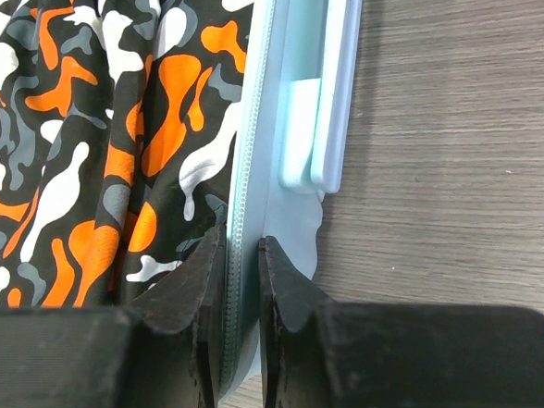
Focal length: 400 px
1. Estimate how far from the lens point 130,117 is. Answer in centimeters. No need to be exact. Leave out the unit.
19
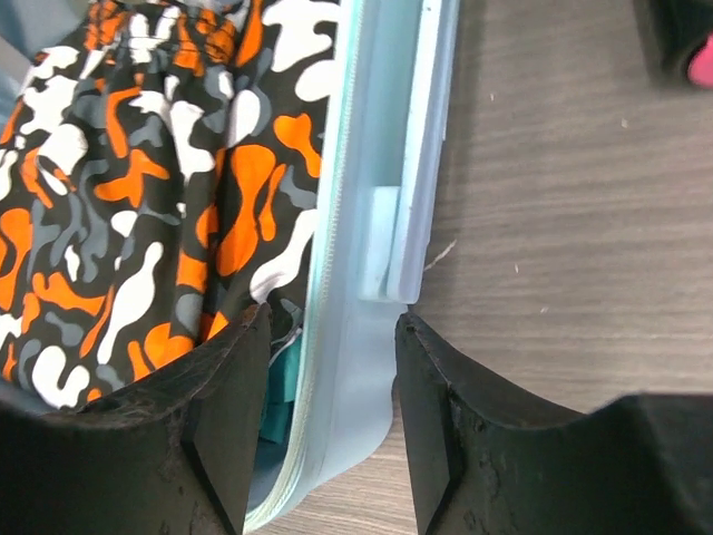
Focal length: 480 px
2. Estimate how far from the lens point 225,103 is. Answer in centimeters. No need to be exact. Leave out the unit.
25
